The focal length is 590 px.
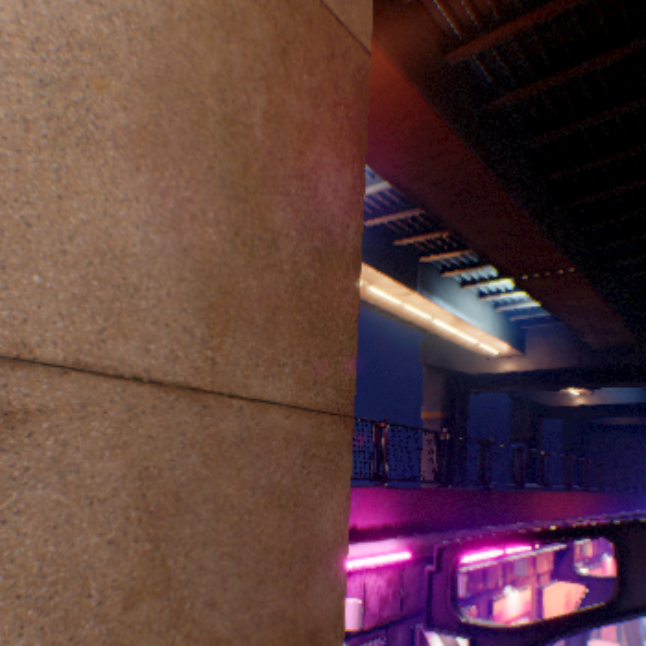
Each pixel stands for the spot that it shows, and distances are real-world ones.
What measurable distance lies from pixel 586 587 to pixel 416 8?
13.5 m

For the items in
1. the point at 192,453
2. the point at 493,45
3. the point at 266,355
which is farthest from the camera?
the point at 493,45

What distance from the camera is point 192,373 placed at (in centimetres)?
164

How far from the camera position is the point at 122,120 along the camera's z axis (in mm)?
1588

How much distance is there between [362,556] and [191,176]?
8.27 m

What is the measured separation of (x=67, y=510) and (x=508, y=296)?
25.0 m

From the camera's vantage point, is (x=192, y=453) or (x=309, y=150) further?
(x=309, y=150)

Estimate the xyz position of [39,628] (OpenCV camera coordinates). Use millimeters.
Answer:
(-605, 658, 1219)

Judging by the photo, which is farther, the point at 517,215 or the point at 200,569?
the point at 517,215

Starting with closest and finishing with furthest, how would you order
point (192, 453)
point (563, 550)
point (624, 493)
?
point (192, 453) < point (563, 550) < point (624, 493)

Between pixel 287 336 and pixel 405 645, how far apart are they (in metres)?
9.89

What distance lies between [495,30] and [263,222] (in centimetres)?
1083

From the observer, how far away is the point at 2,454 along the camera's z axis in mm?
1228

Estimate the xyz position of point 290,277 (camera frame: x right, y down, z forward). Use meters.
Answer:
(-0.10, -0.14, 2.02)

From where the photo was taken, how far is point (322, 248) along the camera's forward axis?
7.13 ft

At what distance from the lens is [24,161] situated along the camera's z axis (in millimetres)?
1373

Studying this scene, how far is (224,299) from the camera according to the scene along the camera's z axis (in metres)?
1.77

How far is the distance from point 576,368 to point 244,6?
2921 cm

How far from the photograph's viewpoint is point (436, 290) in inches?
888

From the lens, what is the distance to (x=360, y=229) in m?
2.39

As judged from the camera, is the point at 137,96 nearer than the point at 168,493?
No

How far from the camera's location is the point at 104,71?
157cm

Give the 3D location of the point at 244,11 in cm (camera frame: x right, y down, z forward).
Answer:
(-23, -94, 200)
